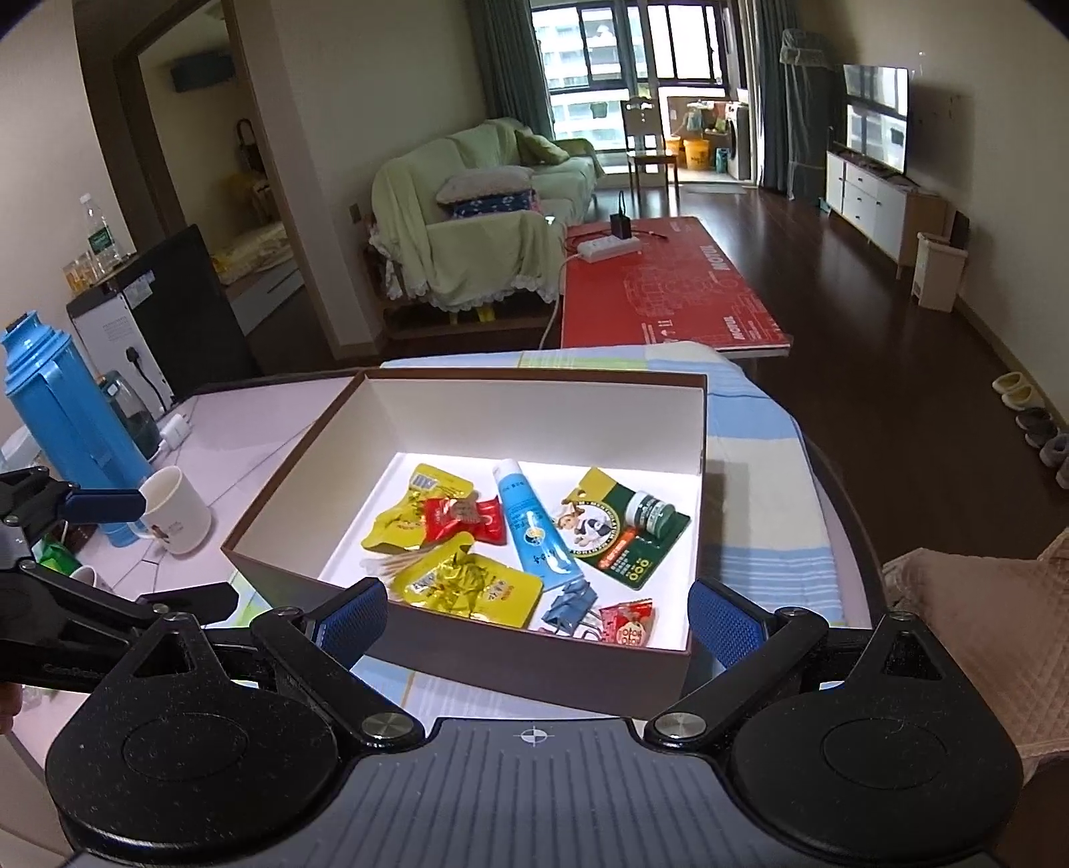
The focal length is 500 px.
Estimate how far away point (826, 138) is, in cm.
296.3
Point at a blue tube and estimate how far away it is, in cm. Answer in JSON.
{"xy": [547, 559], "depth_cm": 43.0}
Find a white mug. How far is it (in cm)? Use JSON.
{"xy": [176, 519], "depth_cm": 49.2}
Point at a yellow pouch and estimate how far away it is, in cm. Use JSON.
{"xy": [399, 529], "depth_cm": 47.2}
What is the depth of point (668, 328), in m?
0.861
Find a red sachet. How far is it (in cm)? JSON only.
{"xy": [447, 517], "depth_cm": 46.3}
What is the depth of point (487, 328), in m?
2.282
